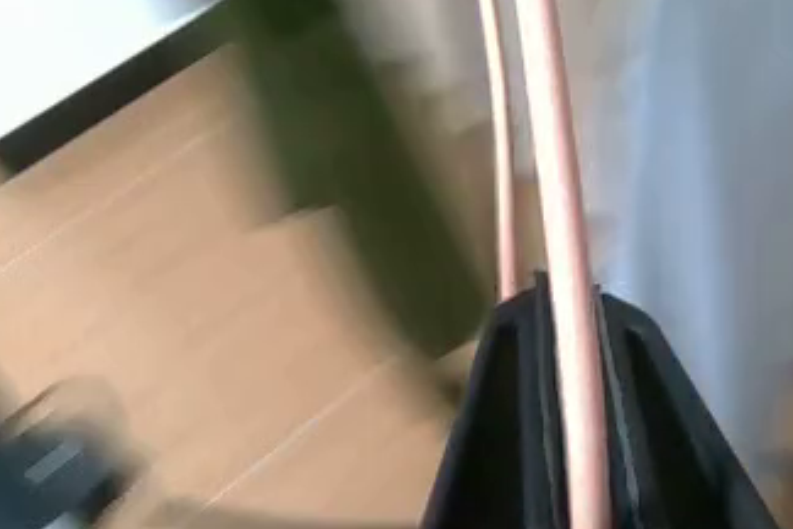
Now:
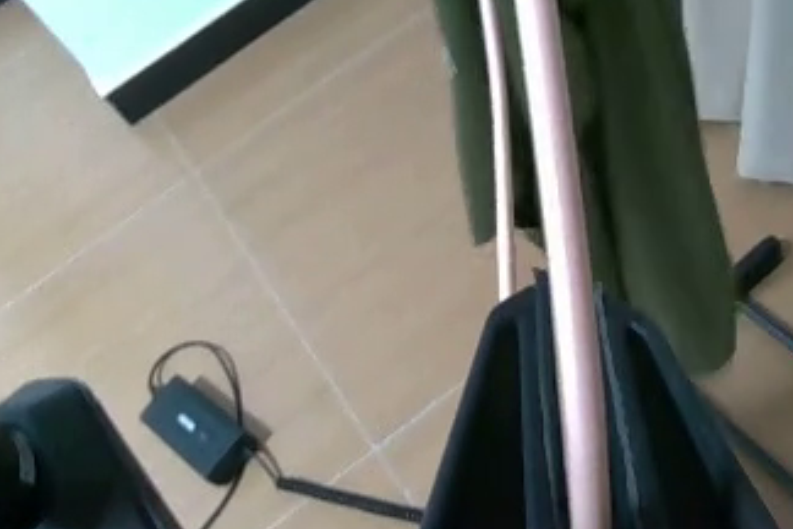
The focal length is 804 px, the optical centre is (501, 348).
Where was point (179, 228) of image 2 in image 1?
[56, 273]
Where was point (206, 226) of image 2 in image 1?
[84, 270]
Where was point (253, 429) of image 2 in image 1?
[130, 459]
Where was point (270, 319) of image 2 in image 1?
[148, 354]
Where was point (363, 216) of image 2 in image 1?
[240, 256]
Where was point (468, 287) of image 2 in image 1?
[340, 316]
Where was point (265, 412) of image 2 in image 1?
[142, 442]
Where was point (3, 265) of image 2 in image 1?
out of view
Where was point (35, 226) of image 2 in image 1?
out of view
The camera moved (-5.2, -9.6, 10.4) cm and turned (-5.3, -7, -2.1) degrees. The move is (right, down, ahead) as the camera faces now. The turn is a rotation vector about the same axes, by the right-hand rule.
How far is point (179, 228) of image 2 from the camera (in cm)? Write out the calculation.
Match in image 1: (56, 273)
Lens distortion: small
Without the rotation = (56, 273) rotated by (5.3, 7, 2.1) degrees = (176, 190)
Parallax in y = 190 − 228 = -38 px
Pixels from centre = 190 − 348 = -158 px
Depth = (focal length × move down − pixels from centre × move ahead) ÷ parallax = (804 × (-9.6) − (-158) × 10.4) ÷ (-38) = (-7718.4 − (-1643.2)) ÷ (-38) = -6075.2 ÷ (-38) = 159.9 cm
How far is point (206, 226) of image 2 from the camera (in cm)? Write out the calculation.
Match in image 1: (84, 270)
Lens distortion: small
Without the rotation = (84, 270) rotated by (5.3, 7, 2.1) degrees = (201, 187)
Parallax in y = 187 − 226 = -39 px
Pixels from centre = 187 − 348 = -161 px
Depth = (focal length × move down − pixels from centre × move ahead) ÷ parallax = (804 × (-9.6) − (-161) × 10.4) ÷ (-39) = (-7718.4 − (-1674.4)) ÷ (-39) = -6044 ÷ (-39) = 155.0 cm
